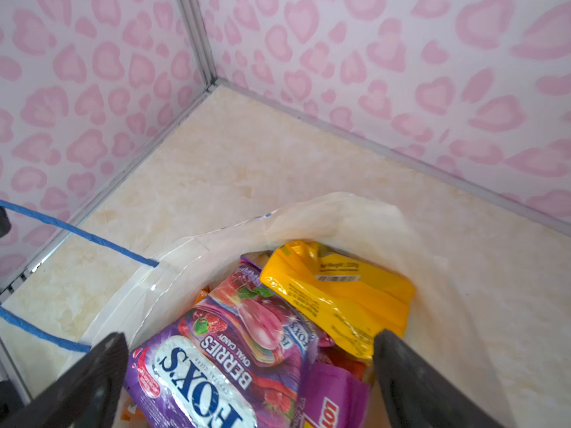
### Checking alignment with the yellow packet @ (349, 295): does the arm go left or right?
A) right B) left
A

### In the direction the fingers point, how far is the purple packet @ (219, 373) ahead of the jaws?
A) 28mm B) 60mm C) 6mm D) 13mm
B

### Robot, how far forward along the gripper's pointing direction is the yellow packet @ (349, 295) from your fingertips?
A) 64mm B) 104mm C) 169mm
B

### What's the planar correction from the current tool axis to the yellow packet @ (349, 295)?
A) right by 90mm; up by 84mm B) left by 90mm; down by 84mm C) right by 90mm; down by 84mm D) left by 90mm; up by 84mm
C

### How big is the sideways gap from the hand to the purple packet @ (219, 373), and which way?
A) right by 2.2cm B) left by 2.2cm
B

